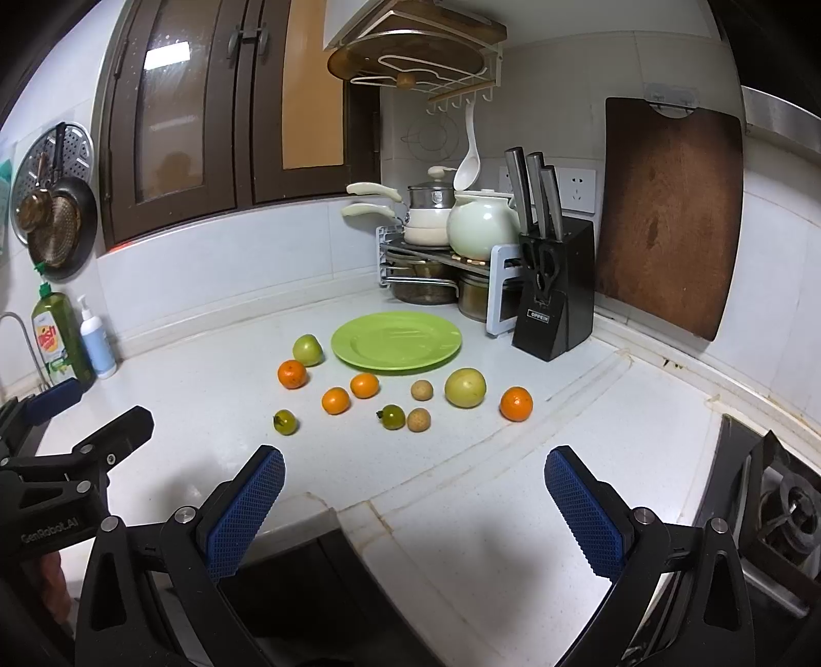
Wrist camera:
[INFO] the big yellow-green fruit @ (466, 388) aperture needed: 5 centimetres
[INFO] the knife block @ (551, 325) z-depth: 47 centimetres
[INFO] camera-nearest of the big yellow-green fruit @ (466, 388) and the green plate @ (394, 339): the big yellow-green fruit
